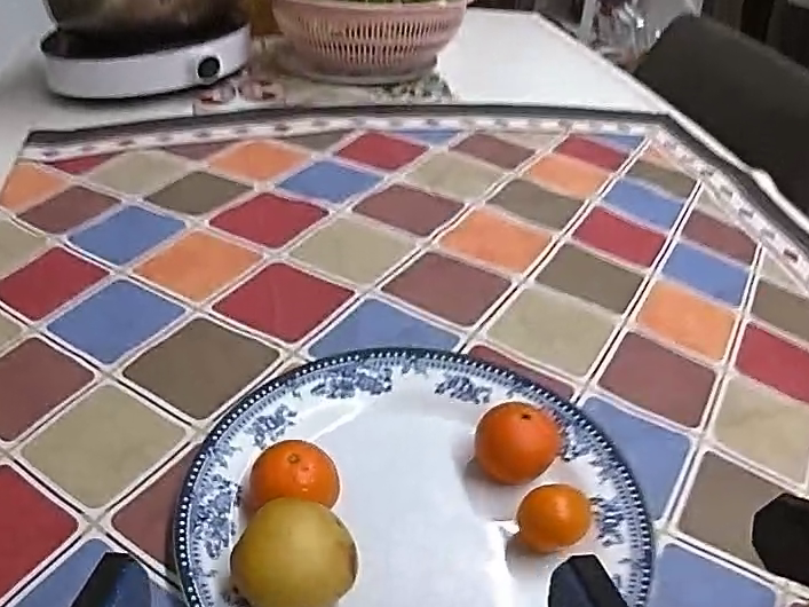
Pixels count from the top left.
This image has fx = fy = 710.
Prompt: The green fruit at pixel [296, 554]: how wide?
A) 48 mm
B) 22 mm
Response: A

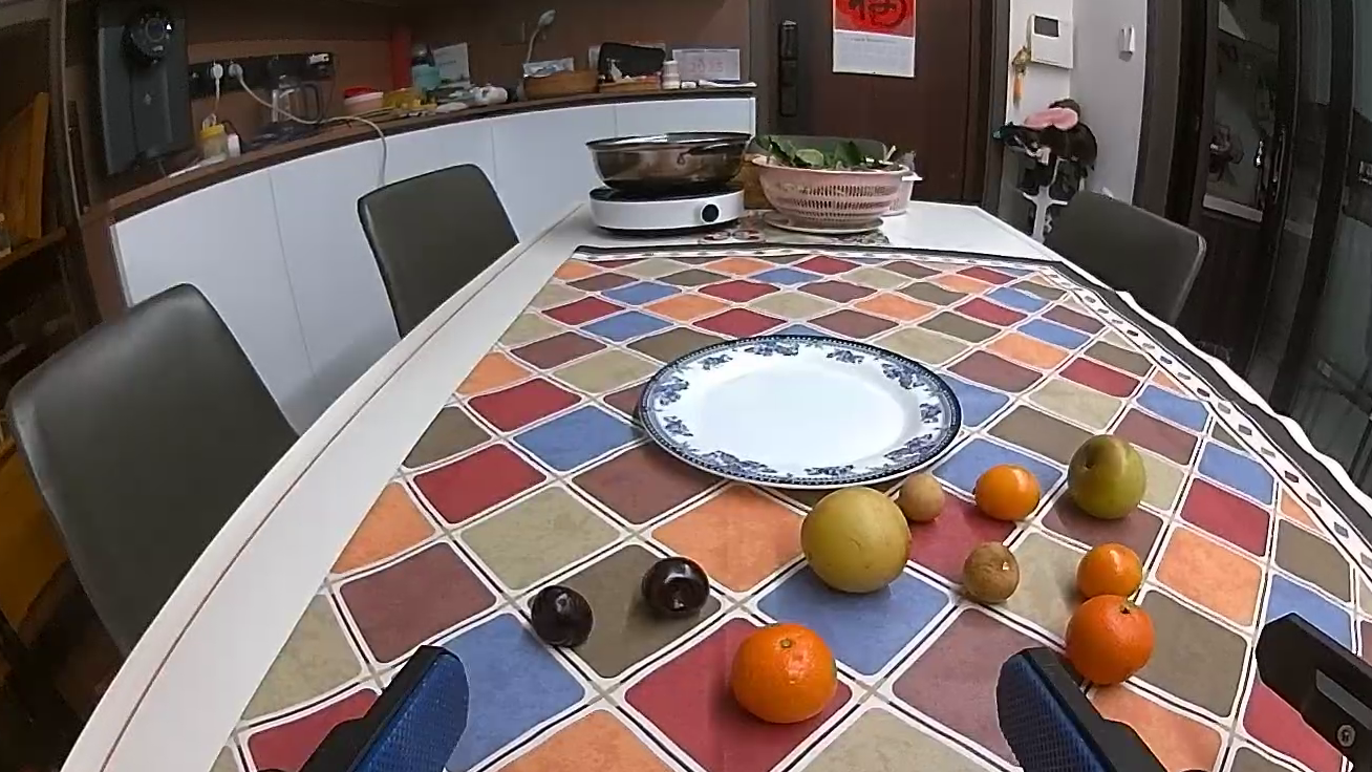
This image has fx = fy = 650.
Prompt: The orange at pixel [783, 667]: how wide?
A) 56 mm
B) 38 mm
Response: B

